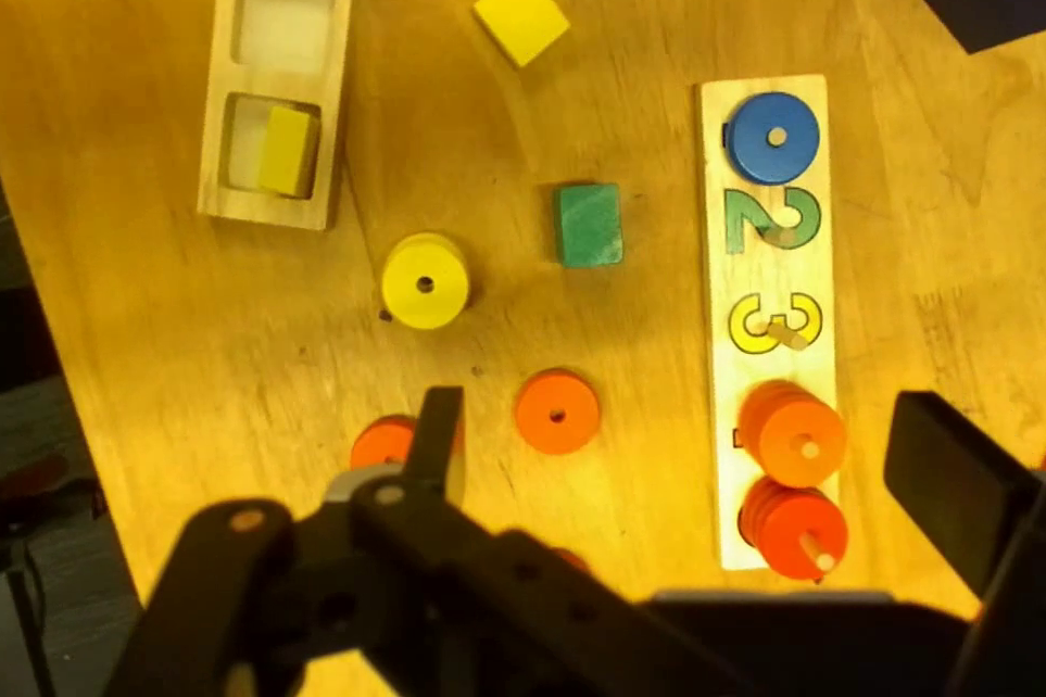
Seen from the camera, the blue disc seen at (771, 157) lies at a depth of 325 millimetres.
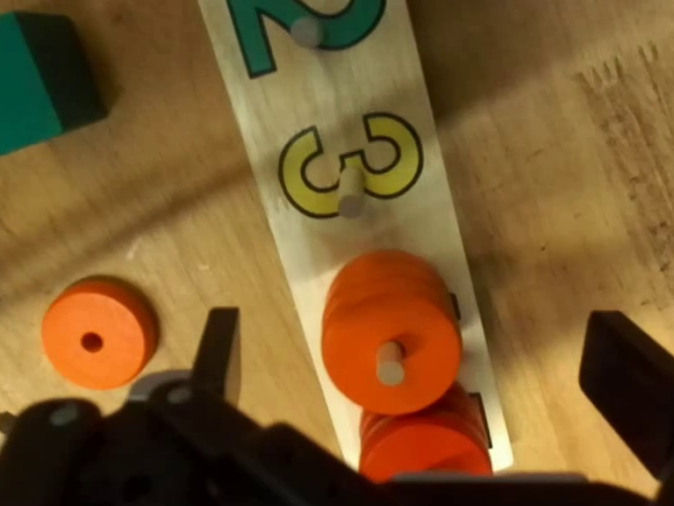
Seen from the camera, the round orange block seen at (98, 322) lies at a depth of 208 millimetres.
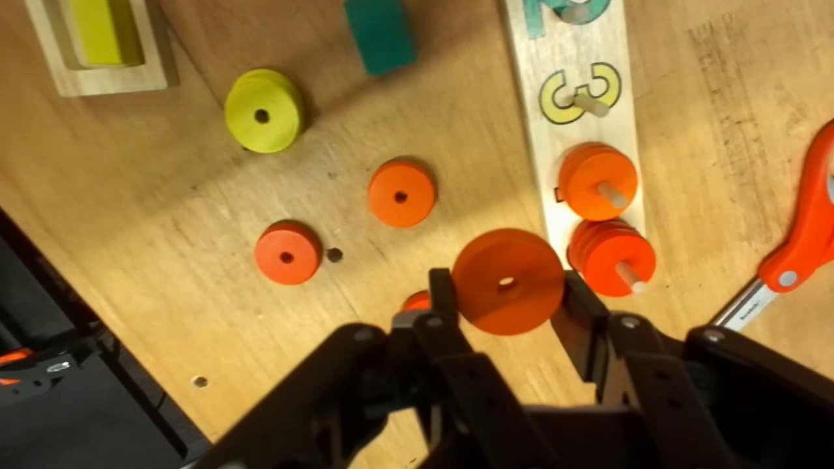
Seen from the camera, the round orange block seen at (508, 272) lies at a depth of 156 millimetres.
